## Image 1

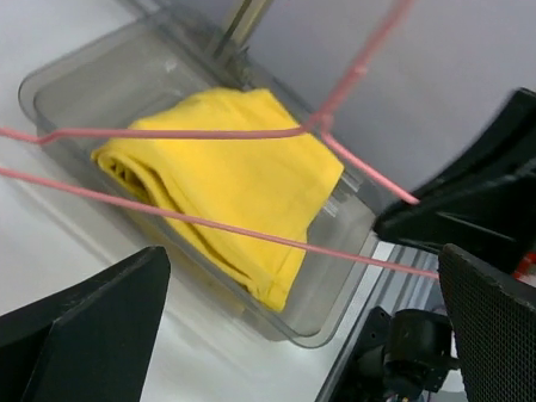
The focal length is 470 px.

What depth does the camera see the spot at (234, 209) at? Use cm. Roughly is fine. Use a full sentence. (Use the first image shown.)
The distance from the camera to the spot at (234, 209) comes out to 58 cm.

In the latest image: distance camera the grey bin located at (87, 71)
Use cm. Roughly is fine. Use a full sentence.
The distance from the camera to the grey bin located at (87, 71) comes out to 56 cm.

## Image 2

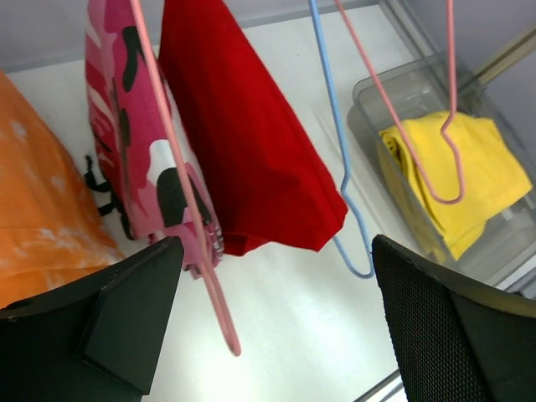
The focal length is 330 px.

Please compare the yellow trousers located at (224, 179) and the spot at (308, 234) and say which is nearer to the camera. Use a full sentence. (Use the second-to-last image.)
Of the two, the yellow trousers located at (224, 179) and the spot at (308, 234), the one nearest the camera is the yellow trousers located at (224, 179).

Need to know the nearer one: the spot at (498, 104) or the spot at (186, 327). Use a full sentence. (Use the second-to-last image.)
For the spot at (498, 104) versus the spot at (186, 327), closer to the camera is the spot at (186, 327).

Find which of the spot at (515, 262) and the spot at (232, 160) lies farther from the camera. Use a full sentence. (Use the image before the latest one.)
From the camera's viewpoint, the farther of the spot at (515, 262) and the spot at (232, 160) is the spot at (232, 160).

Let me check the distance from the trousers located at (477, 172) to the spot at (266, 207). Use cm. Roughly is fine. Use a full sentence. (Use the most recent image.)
Between the trousers located at (477, 172) and the spot at (266, 207), the distance is 53 cm.

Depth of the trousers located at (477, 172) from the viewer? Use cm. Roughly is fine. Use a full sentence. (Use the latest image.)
The distance from the camera to the trousers located at (477, 172) comes out to 63 cm.

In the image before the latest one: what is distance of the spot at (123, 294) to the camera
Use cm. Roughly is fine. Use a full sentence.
The camera is separated from the spot at (123, 294) by 12 cm.

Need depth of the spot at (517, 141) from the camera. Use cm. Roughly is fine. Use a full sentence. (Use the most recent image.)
The camera sees the spot at (517, 141) at a depth of 67 cm.

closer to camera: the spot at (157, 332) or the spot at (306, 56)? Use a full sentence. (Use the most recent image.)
Weighing the spot at (157, 332) against the spot at (306, 56) for camera distance, the nearer is the spot at (157, 332).

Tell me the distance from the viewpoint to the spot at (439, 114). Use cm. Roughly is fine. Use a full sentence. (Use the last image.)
From the lens, the spot at (439, 114) is about 67 cm away.

